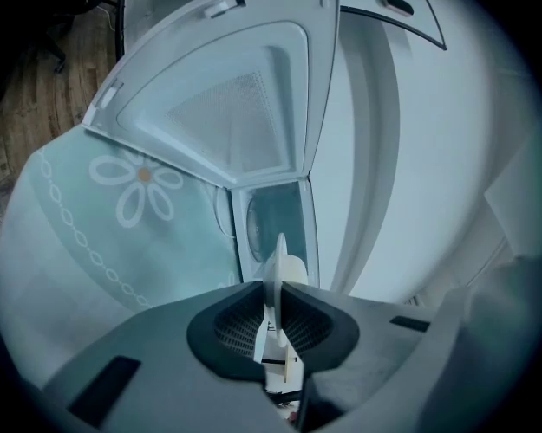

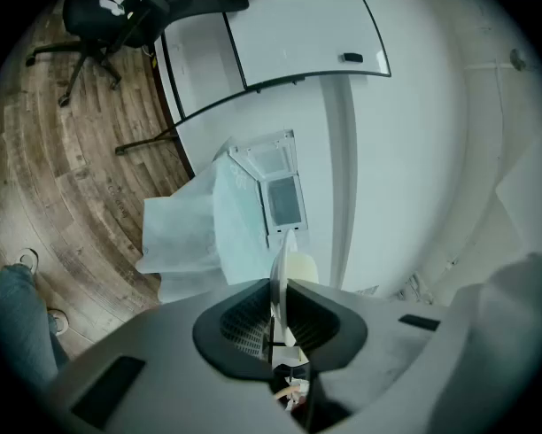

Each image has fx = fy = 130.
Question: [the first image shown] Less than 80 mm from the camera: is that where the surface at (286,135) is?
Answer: No.

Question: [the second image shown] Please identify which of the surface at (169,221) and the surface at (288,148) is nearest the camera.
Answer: The surface at (169,221).

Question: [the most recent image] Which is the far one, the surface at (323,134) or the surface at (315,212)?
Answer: The surface at (315,212).

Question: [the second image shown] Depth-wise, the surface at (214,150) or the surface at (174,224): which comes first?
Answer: The surface at (174,224).

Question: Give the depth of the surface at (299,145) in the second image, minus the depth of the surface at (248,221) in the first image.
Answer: 552 mm.

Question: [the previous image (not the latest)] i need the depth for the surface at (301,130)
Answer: About 155 mm.

